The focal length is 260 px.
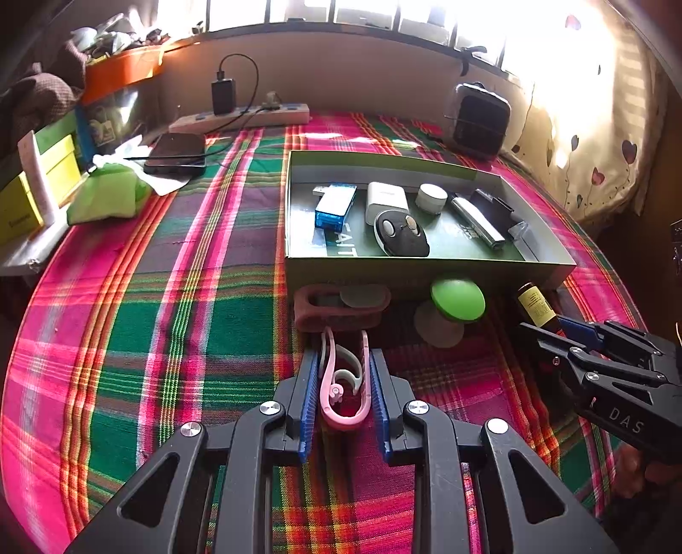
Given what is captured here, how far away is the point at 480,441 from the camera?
0.061 metres

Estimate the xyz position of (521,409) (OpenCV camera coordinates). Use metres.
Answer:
(0.108, 0.072, 0.117)

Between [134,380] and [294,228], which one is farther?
[294,228]

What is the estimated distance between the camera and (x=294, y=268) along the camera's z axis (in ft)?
0.410

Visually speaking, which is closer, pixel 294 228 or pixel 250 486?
pixel 250 486

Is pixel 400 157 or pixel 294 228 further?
pixel 400 157

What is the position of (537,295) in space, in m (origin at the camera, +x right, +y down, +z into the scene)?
(0.128, 0.003, 0.135)

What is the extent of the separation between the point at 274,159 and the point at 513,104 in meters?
0.645

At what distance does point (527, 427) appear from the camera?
0.359 feet

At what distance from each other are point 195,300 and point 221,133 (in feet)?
1.134

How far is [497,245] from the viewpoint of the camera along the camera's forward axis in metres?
0.201

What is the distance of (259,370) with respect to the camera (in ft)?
0.403

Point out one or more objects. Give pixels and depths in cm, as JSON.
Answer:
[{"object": "green disc", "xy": [458, 299], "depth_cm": 12.7}, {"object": "dark red case", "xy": [341, 312], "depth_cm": 12.7}]

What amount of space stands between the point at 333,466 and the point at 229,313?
99mm

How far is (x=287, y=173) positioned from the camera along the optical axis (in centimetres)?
18.0

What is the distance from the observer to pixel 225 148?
294mm

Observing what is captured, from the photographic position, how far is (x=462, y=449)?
61mm

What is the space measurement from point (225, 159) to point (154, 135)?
0.321m
